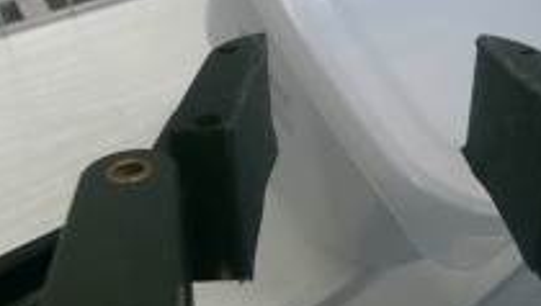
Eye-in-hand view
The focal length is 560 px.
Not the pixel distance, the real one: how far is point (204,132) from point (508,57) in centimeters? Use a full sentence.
The distance of point (204,132) from point (508,57) is about 5.5 cm.
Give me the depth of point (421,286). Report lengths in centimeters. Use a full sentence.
The range from the camera to point (421,286) is 35.8 cm.
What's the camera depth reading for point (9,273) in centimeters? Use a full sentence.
The depth at point (9,273) is 7.7 cm.
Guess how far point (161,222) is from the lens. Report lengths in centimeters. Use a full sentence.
Measured from the camera, point (161,222) is 7.0 cm away.
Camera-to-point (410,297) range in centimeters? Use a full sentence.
The z-distance from the camera to point (410,297) is 35.4 cm.
